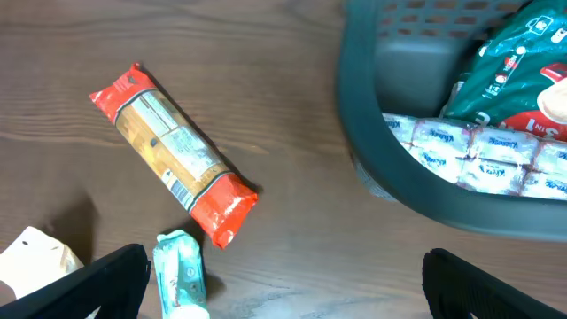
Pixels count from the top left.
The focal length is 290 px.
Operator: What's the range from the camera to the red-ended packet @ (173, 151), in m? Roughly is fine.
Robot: 0.39 meters
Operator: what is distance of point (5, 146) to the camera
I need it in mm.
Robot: 456 millimeters
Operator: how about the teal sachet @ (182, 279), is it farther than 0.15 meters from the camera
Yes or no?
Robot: Yes
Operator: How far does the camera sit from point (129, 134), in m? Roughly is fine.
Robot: 0.42 meters
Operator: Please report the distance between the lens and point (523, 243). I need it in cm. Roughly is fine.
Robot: 37 centimeters
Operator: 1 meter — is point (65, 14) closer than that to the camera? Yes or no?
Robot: Yes
